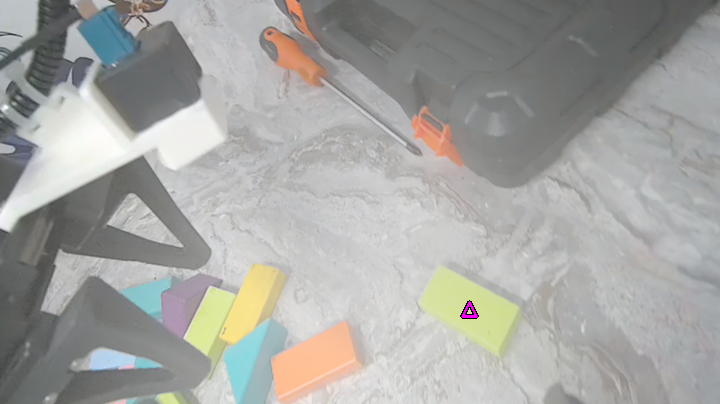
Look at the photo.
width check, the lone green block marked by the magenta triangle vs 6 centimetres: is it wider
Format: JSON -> {"estimate": false}
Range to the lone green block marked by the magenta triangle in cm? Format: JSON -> {"estimate_cm": 31.6}
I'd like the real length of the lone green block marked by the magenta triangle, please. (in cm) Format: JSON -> {"estimate_cm": 6.2}
